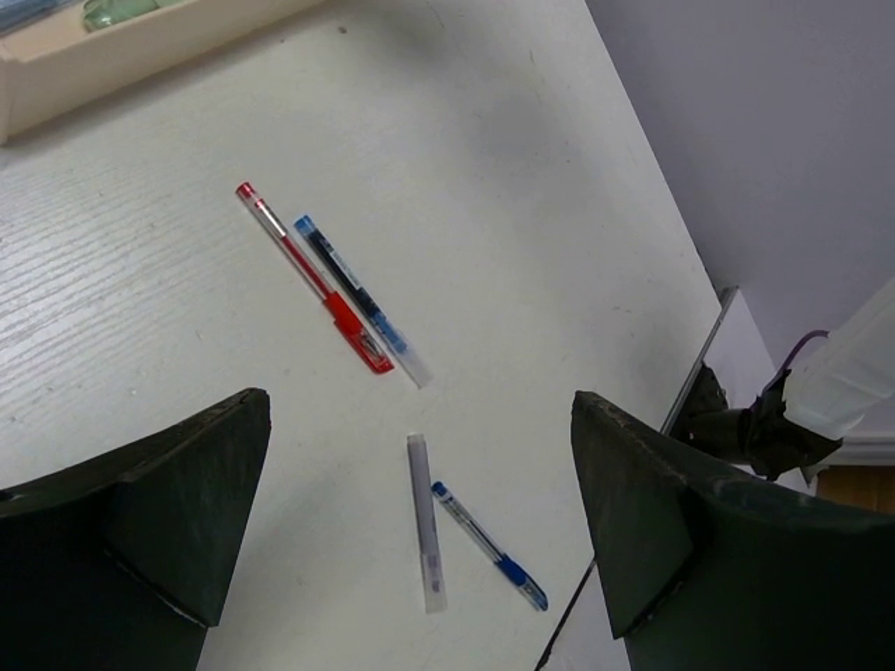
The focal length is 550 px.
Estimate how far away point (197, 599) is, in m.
0.107
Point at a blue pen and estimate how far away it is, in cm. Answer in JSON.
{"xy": [511, 569], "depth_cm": 41.8}
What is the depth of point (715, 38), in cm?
64.3
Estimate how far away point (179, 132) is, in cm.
31.1
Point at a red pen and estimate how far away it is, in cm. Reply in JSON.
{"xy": [350, 325], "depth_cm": 35.8}
